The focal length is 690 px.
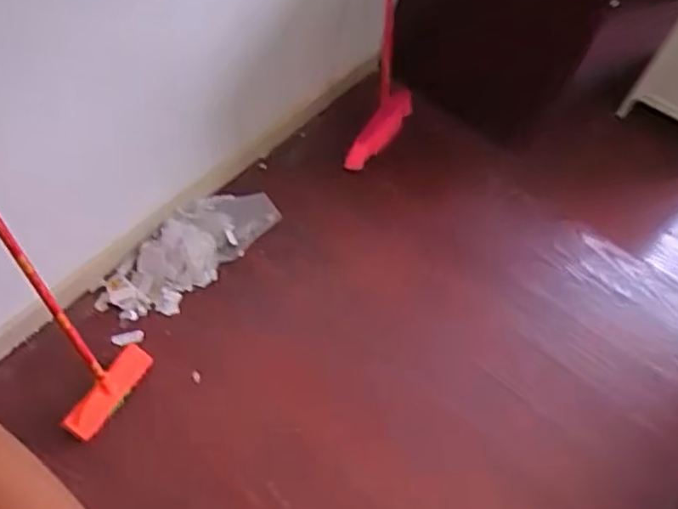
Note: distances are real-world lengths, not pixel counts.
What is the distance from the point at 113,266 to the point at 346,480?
829 mm

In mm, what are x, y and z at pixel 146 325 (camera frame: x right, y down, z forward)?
(-499, 182, 1717)

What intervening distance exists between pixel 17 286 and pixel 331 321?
0.904m

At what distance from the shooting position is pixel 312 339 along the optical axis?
1.876 m

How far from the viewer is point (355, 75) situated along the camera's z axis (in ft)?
7.531

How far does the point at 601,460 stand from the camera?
1.756m

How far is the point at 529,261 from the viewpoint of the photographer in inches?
83.59

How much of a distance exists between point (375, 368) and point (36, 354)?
2.938 feet

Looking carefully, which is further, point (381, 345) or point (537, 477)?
point (381, 345)

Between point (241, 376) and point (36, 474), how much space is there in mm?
1339

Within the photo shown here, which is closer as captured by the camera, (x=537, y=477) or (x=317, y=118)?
(x=537, y=477)

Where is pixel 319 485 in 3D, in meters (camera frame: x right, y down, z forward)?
(-0.048, 0.540, 1.584)

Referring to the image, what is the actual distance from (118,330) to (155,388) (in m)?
0.199

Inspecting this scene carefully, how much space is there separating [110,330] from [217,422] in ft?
1.224

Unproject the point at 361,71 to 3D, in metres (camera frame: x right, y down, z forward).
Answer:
(0.064, -0.593, 2.293)

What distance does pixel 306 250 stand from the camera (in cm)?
202.5

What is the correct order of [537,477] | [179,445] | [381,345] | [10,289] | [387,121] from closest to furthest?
[10,289], [179,445], [537,477], [381,345], [387,121]

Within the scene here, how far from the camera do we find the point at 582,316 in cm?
201.1

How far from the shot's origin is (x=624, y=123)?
259.7cm

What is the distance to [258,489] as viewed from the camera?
154.3 centimetres

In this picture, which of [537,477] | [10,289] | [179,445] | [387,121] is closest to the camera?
[10,289]

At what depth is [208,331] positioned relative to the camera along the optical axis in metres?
1.776

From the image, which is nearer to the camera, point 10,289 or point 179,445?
point 10,289
